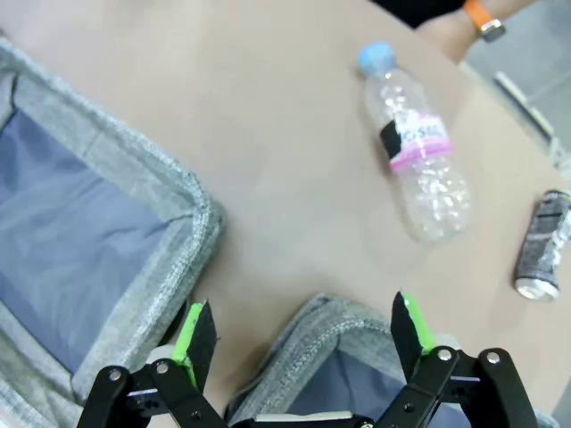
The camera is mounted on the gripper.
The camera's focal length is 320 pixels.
**Which object lies further away from the lens, the spot at pixel (120, 317) or the spot at pixel (466, 320)?**
the spot at pixel (466, 320)

**What distance separates the spot at pixel (339, 281) from the camera?**
25.2 cm

**Estimate depth: the spot at pixel (236, 218).**
25.0 cm

